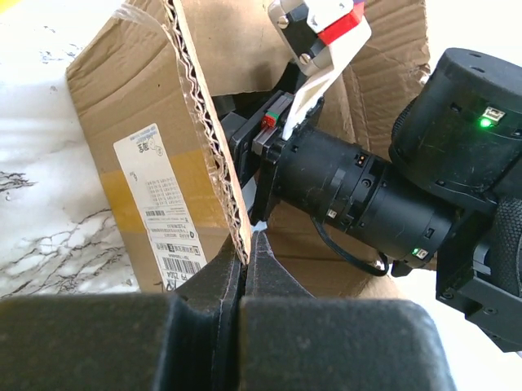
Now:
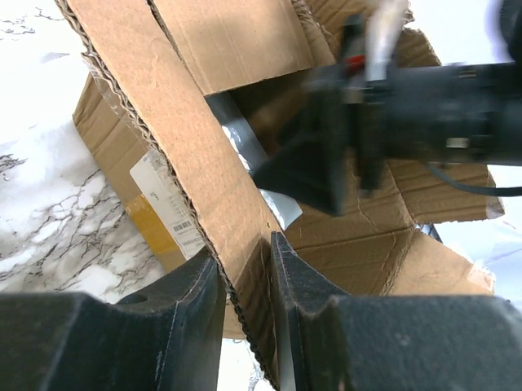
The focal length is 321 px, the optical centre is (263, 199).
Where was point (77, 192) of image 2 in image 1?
[71, 229]
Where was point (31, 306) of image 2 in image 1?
on the gripper
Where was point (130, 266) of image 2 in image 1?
hidden
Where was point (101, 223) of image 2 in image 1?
[84, 267]
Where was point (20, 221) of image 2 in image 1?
[4, 248]
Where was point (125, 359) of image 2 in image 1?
on the gripper
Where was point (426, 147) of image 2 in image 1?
moved
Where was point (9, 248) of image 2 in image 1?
out of view
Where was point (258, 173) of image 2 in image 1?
hidden
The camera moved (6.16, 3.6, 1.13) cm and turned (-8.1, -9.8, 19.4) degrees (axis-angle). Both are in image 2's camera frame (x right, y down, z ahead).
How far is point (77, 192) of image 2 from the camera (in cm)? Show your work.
Same point in image 1: (71, 229)
Lens distortion: small
Without the rotation = (71, 229) rotated by (8.1, 9.8, -19.4) degrees = (152, 231)
Parallax in x = 152 - 77 = 75 px
Pixels from centre = 152 - 263 = -111 px
Depth = (focal length * move right - pixels from centre * move ahead) / parallax = (321 * 6.16 - (-111) * 1.13) / 75 = (1977.36 - (-125.43)) / 75 = 2102.79 / 75 = 28.0 cm
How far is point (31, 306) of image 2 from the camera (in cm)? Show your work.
Same point in image 1: it moves with the camera, so can't triangulate
Depth by eye: about 3.3 cm
